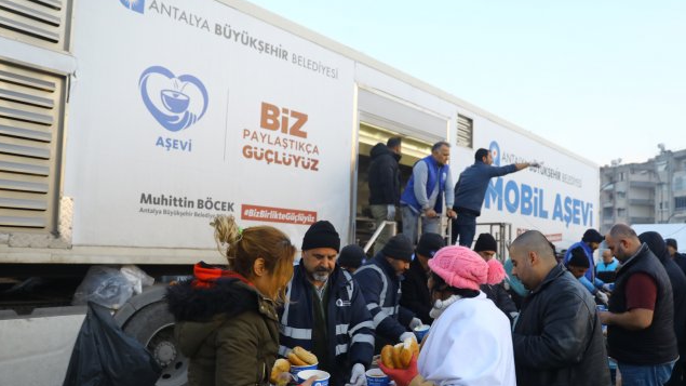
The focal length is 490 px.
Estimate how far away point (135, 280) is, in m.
4.062
